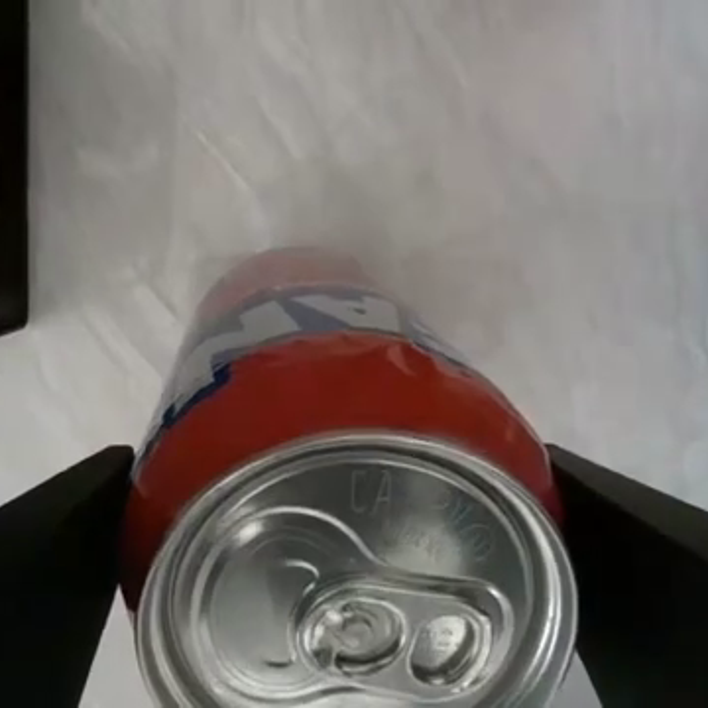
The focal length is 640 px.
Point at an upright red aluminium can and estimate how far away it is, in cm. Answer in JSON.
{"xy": [345, 490], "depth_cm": 7.6}
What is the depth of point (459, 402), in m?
0.08
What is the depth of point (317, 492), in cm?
7.6
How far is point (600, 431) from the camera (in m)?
0.20
